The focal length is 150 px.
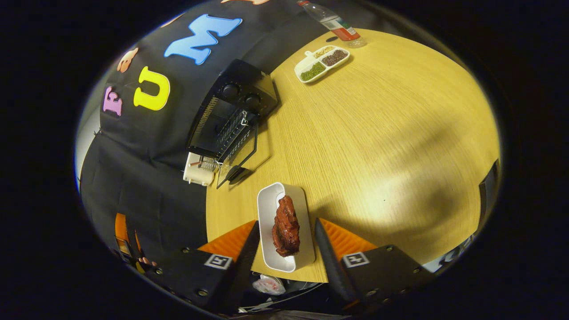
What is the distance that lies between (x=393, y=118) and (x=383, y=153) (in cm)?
5.6

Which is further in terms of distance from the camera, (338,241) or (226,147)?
(226,147)

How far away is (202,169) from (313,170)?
2.022 feet

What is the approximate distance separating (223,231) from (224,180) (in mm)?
234

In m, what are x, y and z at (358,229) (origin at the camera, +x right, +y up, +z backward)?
(0.084, -0.086, -0.131)

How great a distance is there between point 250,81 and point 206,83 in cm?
43.7

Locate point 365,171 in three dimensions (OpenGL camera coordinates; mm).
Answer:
(95, -11, -151)

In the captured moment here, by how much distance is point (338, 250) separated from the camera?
0.08 m

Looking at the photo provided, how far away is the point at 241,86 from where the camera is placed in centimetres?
27.8

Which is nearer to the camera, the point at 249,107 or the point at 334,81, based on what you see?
the point at 334,81

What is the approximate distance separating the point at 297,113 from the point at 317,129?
0.280 ft

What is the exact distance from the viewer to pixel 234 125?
0.49m

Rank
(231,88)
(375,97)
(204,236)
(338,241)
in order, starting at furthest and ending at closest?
(204,236)
(231,88)
(375,97)
(338,241)

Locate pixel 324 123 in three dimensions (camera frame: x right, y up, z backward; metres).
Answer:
(0.065, 0.075, -0.225)

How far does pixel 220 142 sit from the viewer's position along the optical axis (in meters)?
0.52

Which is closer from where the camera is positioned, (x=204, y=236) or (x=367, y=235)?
(x=367, y=235)

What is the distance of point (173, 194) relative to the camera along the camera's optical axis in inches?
41.40

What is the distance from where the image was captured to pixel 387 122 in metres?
0.14

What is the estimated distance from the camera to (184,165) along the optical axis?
99.3 cm

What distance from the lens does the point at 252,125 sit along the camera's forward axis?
1.203 feet

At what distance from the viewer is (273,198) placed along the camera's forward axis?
235 mm

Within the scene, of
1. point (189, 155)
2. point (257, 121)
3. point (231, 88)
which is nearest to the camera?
point (231, 88)

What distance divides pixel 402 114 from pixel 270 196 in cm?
24.2
